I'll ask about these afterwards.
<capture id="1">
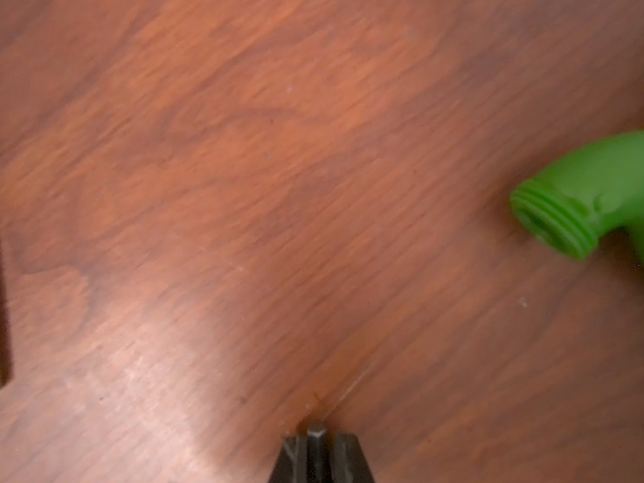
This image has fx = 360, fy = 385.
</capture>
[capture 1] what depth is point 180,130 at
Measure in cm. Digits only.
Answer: 8.4
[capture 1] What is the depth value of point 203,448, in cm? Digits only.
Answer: 9.4
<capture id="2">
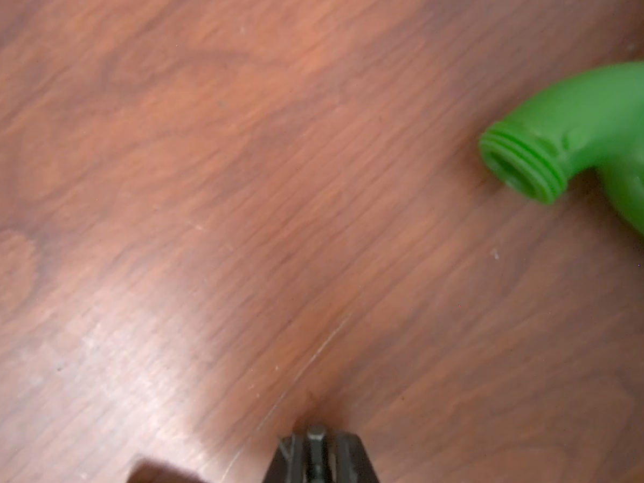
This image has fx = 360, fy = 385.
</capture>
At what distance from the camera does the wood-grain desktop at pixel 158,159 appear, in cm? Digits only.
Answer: 8.1
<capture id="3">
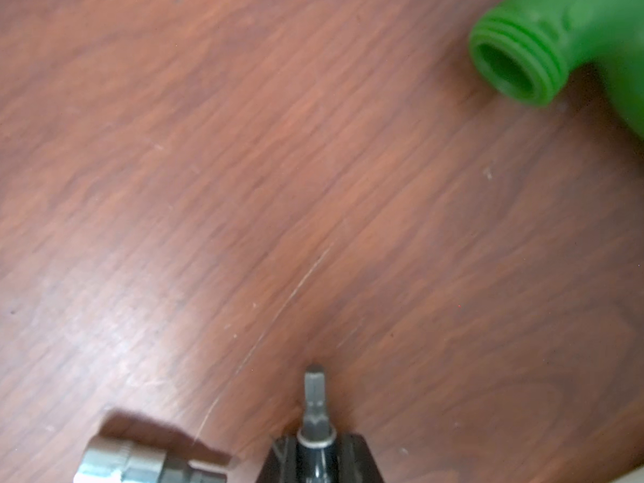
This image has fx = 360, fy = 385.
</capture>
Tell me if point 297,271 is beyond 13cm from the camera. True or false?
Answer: False.
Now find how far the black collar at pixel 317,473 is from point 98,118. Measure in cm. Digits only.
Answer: 8.6
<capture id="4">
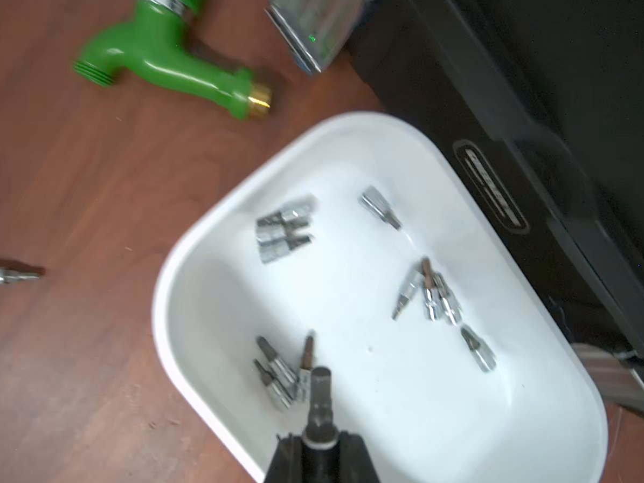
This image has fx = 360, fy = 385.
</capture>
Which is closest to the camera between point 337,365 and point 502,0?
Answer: point 502,0
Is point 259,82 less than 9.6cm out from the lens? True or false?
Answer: False.
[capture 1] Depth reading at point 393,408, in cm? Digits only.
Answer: 9.6
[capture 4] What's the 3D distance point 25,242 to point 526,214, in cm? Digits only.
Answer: 27.3
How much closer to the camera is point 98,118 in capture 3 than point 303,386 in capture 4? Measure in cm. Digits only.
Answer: 15.8
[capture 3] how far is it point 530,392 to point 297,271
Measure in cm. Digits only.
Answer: 7.5
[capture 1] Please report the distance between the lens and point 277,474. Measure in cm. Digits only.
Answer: 7.9
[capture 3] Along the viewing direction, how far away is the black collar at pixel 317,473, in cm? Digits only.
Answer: 8.4
